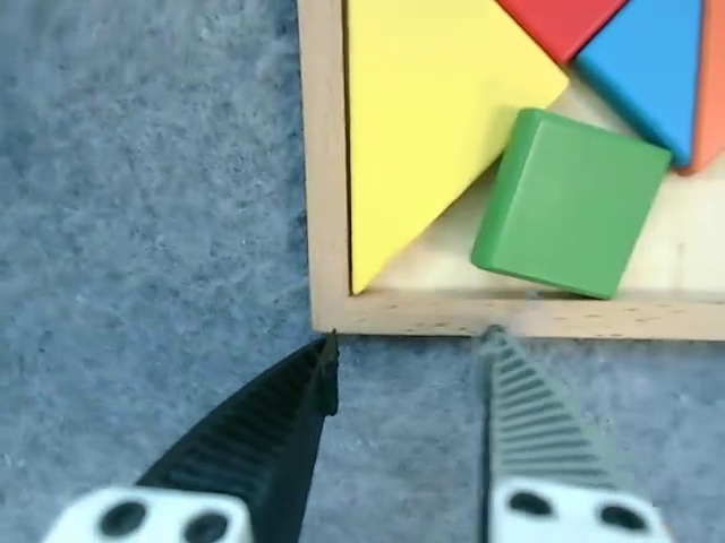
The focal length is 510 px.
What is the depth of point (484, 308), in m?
0.122
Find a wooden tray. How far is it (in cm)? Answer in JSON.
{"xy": [428, 293], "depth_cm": 12.6}
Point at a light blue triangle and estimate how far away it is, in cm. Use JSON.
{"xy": [640, 62], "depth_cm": 10.8}
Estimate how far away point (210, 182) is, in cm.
13.1
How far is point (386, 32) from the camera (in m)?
0.112
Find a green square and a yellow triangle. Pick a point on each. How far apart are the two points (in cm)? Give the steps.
Green square: at (578, 183), depth: about 11.0 cm
Yellow triangle: at (444, 74), depth: about 11.2 cm
Gap in the image plane: about 3.7 cm
Depth gap = 11.2 - 11.0 = 0.2 cm
Total distance = sqrt(gap in the image plane^2 + depth gap^2) = sqrt(3.7^2 + 0.2^2) = 3.7 cm
